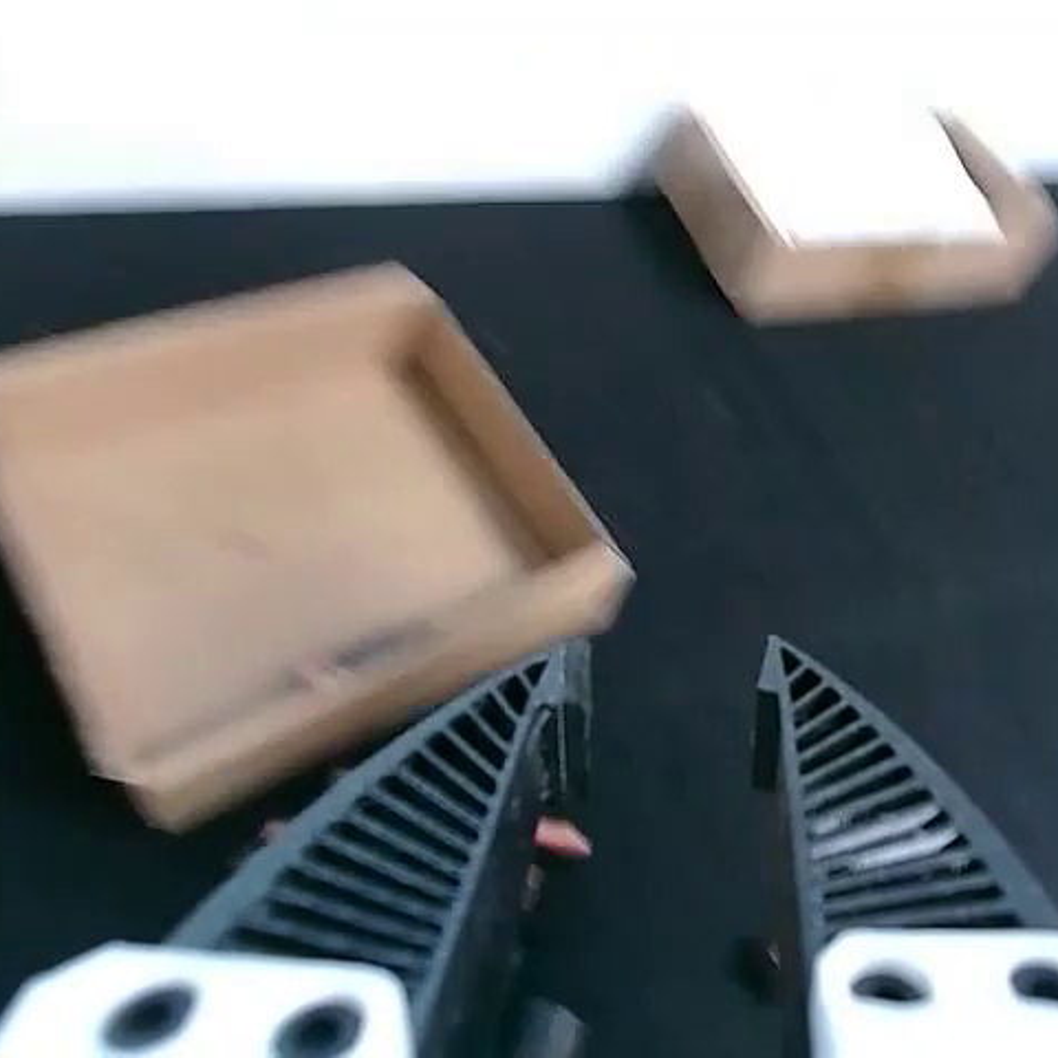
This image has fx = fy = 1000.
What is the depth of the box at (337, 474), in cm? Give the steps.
Real size ~ 16.6 cm
Edges: (34, 618), (506, 394)
Apparent size = sqrt((506 - 34)**2 + (618 - 394)**2) = 522 px
Distance = focal length * real size / apparent size = 1000 * 16.6 / 522 = 31.8 cm
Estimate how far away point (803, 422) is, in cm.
44.8
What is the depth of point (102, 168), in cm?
38.7
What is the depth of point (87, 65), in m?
0.35
